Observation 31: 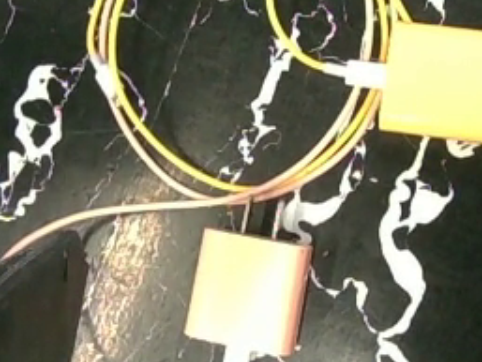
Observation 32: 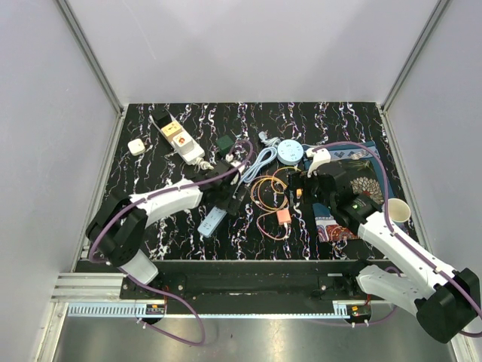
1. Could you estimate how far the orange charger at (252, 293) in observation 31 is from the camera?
About 27.7 centimetres from the camera.
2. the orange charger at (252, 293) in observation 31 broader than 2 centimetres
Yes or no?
Yes.
